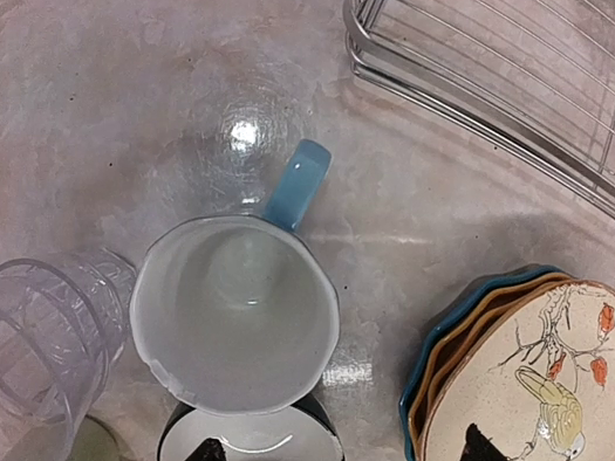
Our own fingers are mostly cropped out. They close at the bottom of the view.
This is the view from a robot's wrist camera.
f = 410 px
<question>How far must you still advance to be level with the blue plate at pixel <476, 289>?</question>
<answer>0.166 metres</answer>
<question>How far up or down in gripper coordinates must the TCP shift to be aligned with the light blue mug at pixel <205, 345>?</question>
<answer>down 0.031 metres</answer>
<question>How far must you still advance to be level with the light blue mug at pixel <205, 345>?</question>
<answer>0.082 metres</answer>
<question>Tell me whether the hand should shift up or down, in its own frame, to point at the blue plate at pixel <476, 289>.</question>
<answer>down</answer>
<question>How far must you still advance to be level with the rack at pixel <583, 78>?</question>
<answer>0.243 metres</answer>
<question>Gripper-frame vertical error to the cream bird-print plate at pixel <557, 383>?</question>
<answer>down 0.105 metres</answer>
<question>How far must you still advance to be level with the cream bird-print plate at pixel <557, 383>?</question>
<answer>0.122 metres</answer>
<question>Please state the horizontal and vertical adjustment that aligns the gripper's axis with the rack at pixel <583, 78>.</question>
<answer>right 0.197 metres, up 0.093 metres</answer>
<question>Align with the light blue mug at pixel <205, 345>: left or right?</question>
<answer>left</answer>
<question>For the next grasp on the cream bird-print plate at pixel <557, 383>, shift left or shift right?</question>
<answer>right</answer>
